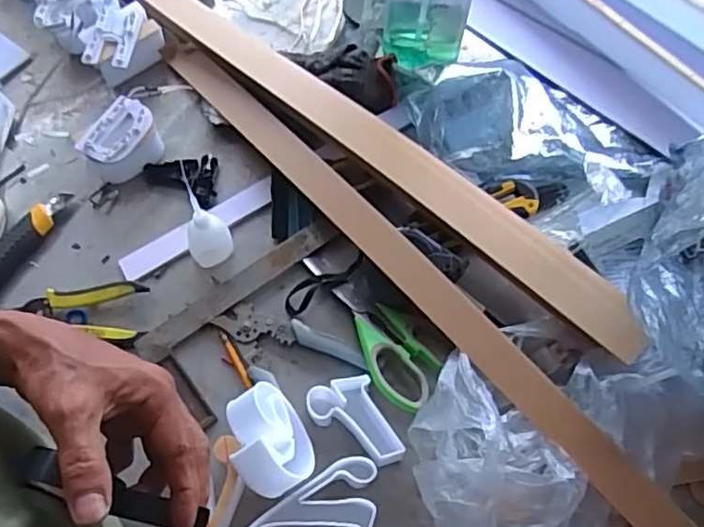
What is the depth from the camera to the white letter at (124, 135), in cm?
68.0
